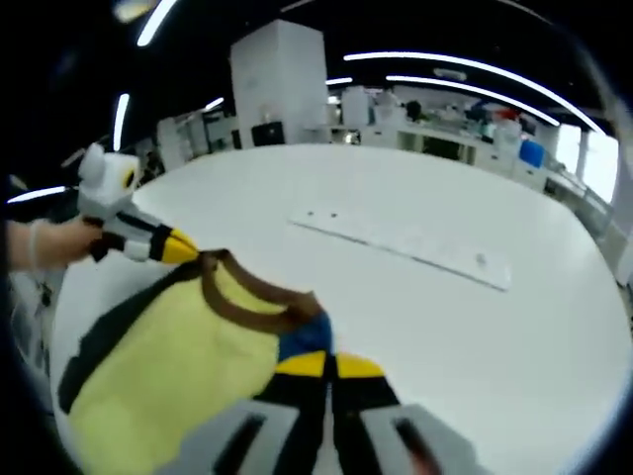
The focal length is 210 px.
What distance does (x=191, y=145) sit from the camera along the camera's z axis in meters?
4.217

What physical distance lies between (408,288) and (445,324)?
4.9 centimetres

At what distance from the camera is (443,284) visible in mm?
177

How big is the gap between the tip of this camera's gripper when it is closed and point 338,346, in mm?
16

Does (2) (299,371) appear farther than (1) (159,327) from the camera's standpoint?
No

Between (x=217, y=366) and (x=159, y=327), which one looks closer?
(x=217, y=366)

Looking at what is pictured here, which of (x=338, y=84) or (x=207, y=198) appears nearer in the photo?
(x=207, y=198)

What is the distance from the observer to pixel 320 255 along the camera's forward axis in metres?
0.225

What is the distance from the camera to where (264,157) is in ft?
2.420

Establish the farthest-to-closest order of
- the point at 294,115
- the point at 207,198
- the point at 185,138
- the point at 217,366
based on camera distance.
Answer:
the point at 185,138 → the point at 294,115 → the point at 207,198 → the point at 217,366

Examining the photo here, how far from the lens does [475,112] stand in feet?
10.879

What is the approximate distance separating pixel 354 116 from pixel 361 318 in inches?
89.87

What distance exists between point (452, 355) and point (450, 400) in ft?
0.117

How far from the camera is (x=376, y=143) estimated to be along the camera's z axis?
6.032ft

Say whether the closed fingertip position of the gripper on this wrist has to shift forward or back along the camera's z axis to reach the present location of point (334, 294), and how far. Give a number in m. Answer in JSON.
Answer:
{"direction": "forward", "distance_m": 0.053}

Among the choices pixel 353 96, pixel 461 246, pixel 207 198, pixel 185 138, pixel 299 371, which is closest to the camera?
pixel 299 371

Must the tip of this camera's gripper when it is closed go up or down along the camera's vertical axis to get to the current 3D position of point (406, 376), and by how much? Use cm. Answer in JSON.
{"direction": "down", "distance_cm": 2.6}

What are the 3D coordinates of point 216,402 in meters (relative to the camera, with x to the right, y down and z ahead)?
(-0.074, 0.098, 0.100)

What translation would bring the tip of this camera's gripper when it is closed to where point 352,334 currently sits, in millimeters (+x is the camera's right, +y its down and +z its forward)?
(8, 4, 20)

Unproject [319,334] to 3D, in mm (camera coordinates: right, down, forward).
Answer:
(-4, 52, 131)

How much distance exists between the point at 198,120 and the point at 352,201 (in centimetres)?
630.0

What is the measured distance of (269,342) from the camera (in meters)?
0.138

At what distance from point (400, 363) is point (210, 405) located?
0.135 metres

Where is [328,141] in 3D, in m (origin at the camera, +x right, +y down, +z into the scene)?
(0.037, -1.706, 2.714)

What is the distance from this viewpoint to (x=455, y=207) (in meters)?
0.301

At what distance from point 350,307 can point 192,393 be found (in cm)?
14.6

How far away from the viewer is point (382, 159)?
1.841 ft
